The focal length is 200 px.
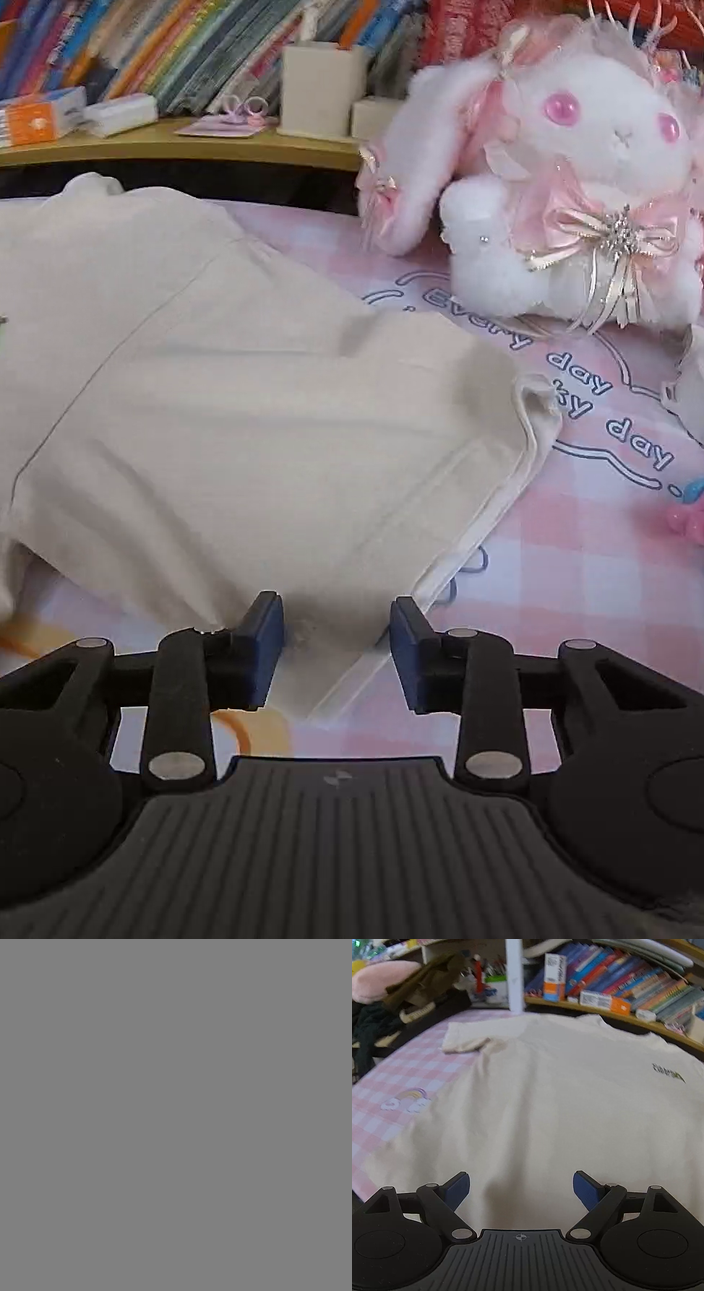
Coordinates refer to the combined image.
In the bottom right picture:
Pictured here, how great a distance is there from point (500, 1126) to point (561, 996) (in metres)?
0.486

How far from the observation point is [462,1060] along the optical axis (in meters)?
0.346

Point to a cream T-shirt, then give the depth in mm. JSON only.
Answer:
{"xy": [548, 1101], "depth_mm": 261}

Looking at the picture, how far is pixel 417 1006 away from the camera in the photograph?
17.84 inches

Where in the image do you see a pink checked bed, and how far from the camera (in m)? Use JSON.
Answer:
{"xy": [372, 1112], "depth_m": 0.255}

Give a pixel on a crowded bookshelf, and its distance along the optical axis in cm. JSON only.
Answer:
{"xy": [643, 993], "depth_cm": 45.6}

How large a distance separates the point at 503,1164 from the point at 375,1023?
59.7cm

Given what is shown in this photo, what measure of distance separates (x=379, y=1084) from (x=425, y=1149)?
0.741 feet

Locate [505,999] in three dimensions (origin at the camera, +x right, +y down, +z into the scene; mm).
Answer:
(-74, -404, 617)

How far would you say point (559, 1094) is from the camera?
10.68 inches

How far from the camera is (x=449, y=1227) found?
60 millimetres

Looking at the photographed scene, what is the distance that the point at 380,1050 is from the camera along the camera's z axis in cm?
44.3

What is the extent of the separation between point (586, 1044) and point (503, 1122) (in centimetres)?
26.8

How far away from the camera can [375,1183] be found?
0.551 ft

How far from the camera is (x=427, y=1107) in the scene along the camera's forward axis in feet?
0.819

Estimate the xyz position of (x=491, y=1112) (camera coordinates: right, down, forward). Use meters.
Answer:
(-0.044, -0.003, 0.246)

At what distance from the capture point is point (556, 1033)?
1.409ft

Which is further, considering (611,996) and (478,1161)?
(611,996)

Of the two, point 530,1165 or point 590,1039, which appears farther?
point 590,1039

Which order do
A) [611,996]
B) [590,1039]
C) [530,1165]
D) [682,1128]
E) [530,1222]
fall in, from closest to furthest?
1. [530,1222]
2. [530,1165]
3. [682,1128]
4. [590,1039]
5. [611,996]
